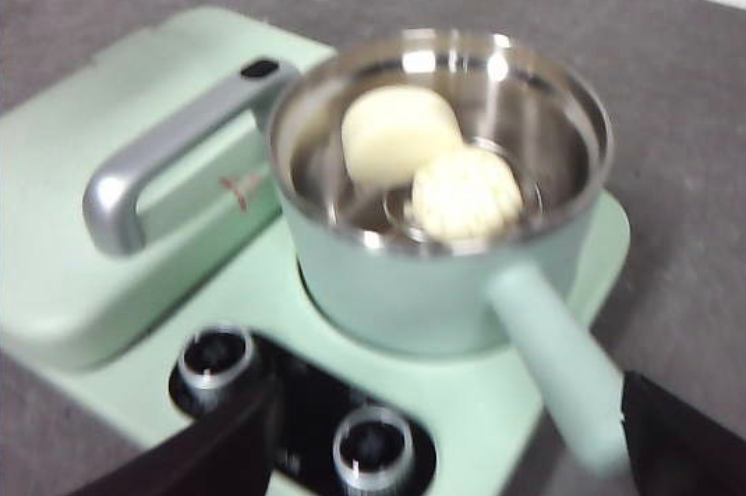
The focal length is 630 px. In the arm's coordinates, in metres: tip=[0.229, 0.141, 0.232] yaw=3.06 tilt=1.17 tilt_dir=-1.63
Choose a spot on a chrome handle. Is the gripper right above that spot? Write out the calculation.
Chrome handle: at (116, 184)
Where the gripper would land: below the picture
Error right in the picture ≈ -0.154 m
Error up in the picture ≈ 0.152 m
Picture right, in the arm's axes = (cos(yaw), sin(yaw)) = (cos(3.06), sin(3.06)) = (-0.997, 0.082)
Picture up, in the arm's axes = (-sin(yaw), cos(yaw)) = (-0.082, -0.997)
Move = error right * picture right + error up * picture up = -0.154 * (-0.997, 0.082) + 0.152 * (-0.082, -0.997) = (0.141, -0.164) m
Target = tip + move = (0.229, 0.141) + (0.141, -0.164) = (0.370, -0.023) m
Length of the move = sqrt(0.141^2 + (-0.164)^2) = 0.216 m
Lined up (within 0.02 m)? 0.216 >= 0.02, so no
